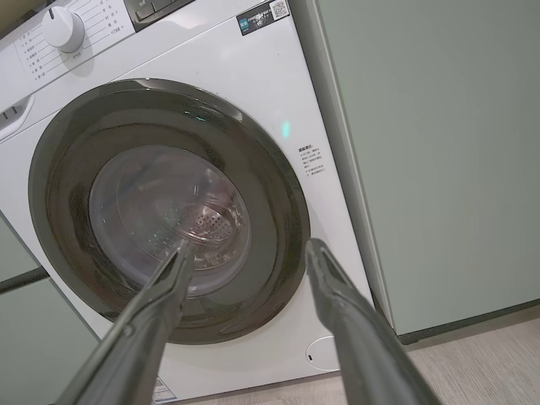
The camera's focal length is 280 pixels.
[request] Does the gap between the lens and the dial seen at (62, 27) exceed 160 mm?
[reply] Yep.
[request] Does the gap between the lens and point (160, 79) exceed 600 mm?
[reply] Nope.
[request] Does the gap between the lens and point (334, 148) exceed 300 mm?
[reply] Yep.
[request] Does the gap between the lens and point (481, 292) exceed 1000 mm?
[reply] Nope.
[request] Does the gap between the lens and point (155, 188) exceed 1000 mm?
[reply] Nope.
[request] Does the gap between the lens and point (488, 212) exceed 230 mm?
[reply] Yep.
